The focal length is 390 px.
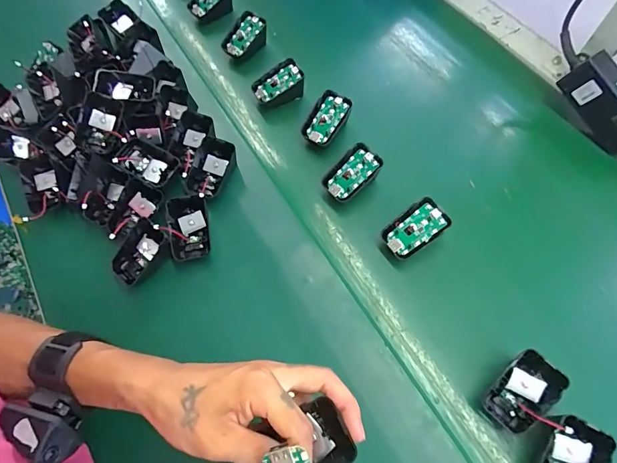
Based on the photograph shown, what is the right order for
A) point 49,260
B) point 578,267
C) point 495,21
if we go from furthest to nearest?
point 495,21, point 578,267, point 49,260

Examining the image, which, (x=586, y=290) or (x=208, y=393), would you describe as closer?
(x=208, y=393)

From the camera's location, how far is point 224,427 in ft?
0.808

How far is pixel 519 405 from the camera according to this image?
1.160 feet

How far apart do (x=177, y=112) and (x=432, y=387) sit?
437mm

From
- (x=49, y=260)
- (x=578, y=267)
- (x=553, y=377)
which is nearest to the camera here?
(x=553, y=377)

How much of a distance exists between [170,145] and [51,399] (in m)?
0.295

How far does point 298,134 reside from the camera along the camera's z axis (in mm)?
508

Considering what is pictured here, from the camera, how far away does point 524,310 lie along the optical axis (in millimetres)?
493

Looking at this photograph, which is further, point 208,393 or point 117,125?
point 117,125

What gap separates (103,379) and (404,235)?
12.25 inches

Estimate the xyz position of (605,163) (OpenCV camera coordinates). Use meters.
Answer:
(0.376, -0.086, 0.501)

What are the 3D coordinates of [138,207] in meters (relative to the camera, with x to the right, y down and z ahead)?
(-0.197, -0.028, 0.440)

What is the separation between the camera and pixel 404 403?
0.364 meters

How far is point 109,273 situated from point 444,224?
0.367 meters

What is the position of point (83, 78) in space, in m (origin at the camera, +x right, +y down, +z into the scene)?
(-0.294, -0.199, 0.495)

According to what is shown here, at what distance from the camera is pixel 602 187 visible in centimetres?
49.6

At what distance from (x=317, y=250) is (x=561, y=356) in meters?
0.310

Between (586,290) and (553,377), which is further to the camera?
(586,290)

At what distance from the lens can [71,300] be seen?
0.420 meters

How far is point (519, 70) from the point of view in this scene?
0.558 metres

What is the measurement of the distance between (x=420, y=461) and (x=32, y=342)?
0.343 meters

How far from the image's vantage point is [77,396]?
0.292 metres
